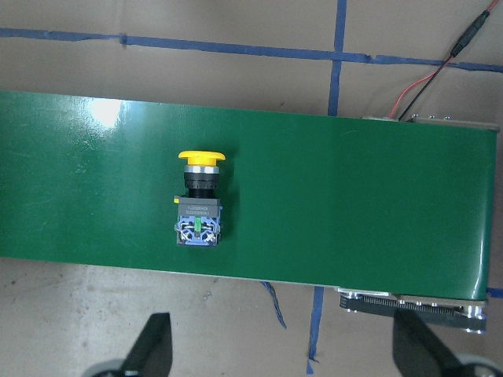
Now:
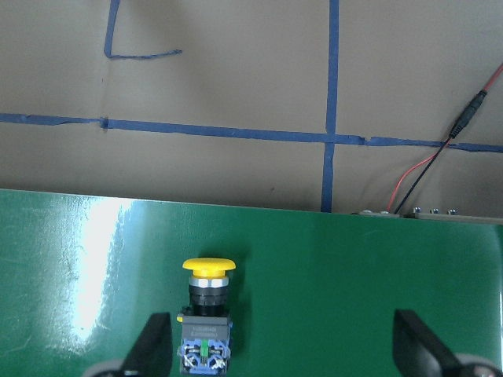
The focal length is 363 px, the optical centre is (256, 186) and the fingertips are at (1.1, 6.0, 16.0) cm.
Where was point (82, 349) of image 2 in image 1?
[92, 232]
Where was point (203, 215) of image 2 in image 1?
[197, 116]
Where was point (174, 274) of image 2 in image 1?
[171, 167]
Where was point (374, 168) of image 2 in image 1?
[378, 84]
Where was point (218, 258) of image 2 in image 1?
[211, 151]
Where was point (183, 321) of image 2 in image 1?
[179, 202]
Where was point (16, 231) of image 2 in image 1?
[29, 129]
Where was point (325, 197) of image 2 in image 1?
[331, 110]
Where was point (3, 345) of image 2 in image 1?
[23, 227]
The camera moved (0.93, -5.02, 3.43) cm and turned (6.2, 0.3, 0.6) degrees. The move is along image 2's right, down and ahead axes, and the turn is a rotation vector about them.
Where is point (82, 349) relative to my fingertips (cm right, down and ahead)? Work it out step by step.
Match in image 1: (92, 232)
Lens distortion: small
Corrected for the turn = (92, 232) rotated by (-6.2, -0.3, -0.6) degrees = (87, 275)
Disparity in y = 275 - 349 = -74 px
Pixels from centre = 275 - 186 = 89 px
Depth = (focal length * move down - pixels from centre * move ahead) / disparity = (363 * (-5.02) - 89 * 3.43) / (-74) = (-1822.26 - 305.27) / (-74) = -2127.53 / (-74) = 28.8 cm
Right of the camera ≈ -13.8 cm
Down from the camera ≈ 13.1 cm
Offset = (right, down, depth) - fingertips = (-13.8, 13.1, 28.8) - (1.1, 6.0, 16.0) = (-14.9, 7.1, 12.8) cm
Between the fingers? no
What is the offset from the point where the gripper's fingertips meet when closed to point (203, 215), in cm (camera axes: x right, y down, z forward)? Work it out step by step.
Match in image 1: (197, 116)
Lens distortion: small
Corrected for the turn = (197, 116) rotated by (-6.2, -0.3, -0.6) degrees = (195, 157)
Disparity in y = 157 - 215 = -58 px
Pixels from centre = 157 - 186 = -29 px
Depth = (focal length * move down - pixels from centre * move ahead) / disparity = (363 * (-5.02) - (-29) * 3.43) / (-58) = (-1822.26 - (-99.47)) / (-58) = -1722.79 / (-58) = 29.7 cm
Right of the camera = (x - centre x) * depth / focal length = (203 - 256) * 29.7 / 363 = -4.3 cm
Down from the camera = (y - centre y) * depth / focal length = (215 - 186) * 29.7 / 363 = 2.4 cm
Offset = (right, down, depth) - fingertips = (-4.3, 2.4, 29.7) - (1.1, 6.0, 16.0) = (-5.4, -3.6, 13.7) cm
Between the fingers? no
